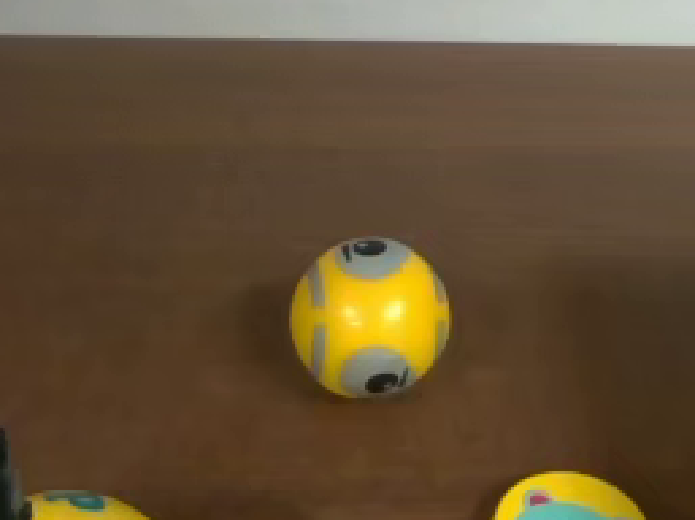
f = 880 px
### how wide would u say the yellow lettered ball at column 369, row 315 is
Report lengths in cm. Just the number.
5.7

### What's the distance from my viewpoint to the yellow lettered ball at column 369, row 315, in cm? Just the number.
30.5

